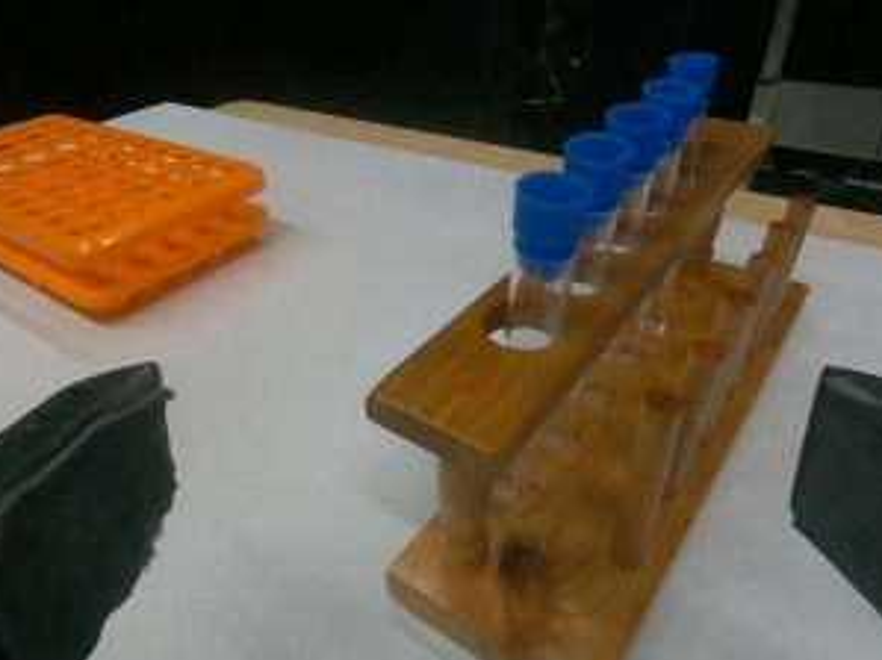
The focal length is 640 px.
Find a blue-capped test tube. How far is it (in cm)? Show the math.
Location: (553, 192)
Edges: (543, 347), (554, 173)
Size in the image = √((554 − 543)² + (347 − 173)²) = 174 px
Real size ≈ 4.1 cm
Distance = focal length × real size ÷ size in the image = 640 × 4.1 ÷ 174 = 15.1 cm
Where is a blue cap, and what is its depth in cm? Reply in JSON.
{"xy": [597, 154], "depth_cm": 16.0}
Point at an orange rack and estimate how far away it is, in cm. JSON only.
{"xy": [101, 210], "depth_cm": 33.8}
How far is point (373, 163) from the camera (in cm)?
50.7
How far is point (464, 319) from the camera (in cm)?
16.9
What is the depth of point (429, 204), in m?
0.436
